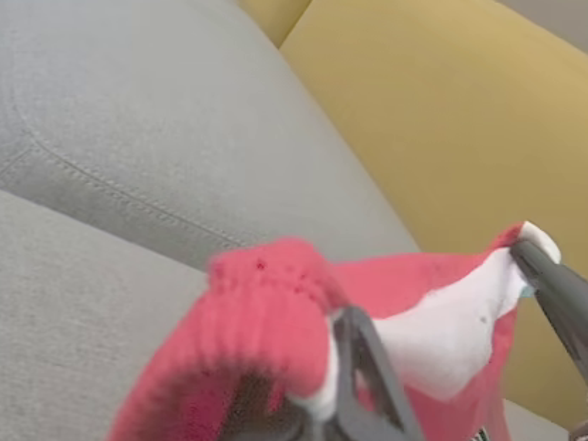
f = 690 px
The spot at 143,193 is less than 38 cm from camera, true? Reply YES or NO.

NO.

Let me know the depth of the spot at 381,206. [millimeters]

906

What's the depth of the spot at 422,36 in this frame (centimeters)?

119.2

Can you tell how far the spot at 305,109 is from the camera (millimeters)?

1045

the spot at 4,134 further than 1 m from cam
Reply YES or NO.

NO.

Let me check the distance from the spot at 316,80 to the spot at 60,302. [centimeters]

118.0

